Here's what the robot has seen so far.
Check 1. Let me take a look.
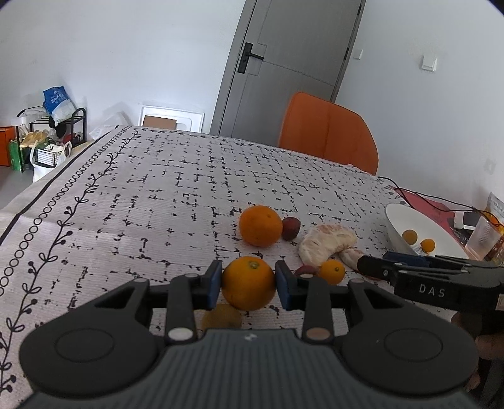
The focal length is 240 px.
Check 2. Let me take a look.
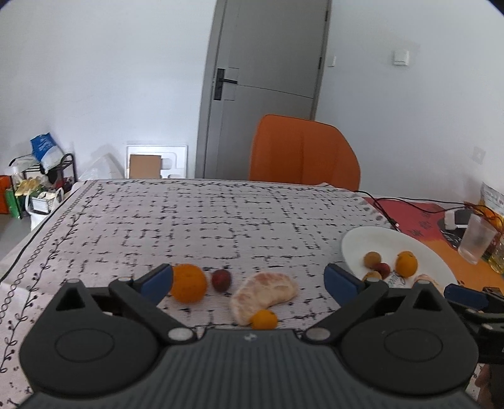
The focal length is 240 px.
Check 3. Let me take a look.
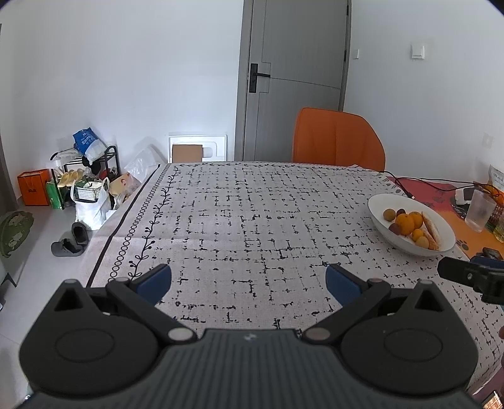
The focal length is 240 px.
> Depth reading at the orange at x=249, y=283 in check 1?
125 millimeters
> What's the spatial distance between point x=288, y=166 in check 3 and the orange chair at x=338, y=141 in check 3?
439 millimeters
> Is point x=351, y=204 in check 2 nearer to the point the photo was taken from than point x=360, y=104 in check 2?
yes
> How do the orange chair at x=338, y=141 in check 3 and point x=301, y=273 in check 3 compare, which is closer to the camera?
point x=301, y=273 in check 3
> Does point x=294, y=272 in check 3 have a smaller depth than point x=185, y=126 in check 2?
yes
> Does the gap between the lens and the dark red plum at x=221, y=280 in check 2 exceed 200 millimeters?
yes
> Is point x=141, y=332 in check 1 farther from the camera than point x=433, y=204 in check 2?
no
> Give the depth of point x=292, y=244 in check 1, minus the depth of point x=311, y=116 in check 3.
-631 millimeters
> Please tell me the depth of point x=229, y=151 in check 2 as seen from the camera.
1712 millimeters
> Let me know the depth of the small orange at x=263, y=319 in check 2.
200 millimeters
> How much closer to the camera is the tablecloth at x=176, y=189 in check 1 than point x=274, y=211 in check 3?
157 millimeters
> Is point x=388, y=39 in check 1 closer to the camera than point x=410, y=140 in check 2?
no
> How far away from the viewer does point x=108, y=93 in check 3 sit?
1456 millimeters
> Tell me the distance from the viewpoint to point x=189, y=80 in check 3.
1528 millimeters
